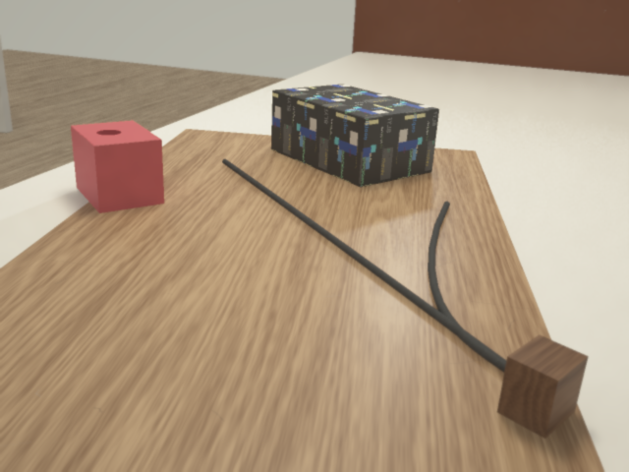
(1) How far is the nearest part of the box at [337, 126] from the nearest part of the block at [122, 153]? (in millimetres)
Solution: 152
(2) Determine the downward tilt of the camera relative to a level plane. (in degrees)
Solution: 23
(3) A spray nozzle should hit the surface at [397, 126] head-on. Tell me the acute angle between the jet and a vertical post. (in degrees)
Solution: 90
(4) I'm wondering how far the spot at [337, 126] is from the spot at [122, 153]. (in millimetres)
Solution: 188
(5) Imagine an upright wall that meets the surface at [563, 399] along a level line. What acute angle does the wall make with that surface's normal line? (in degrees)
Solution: 90
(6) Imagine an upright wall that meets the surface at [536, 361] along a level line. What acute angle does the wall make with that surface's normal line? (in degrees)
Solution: 0
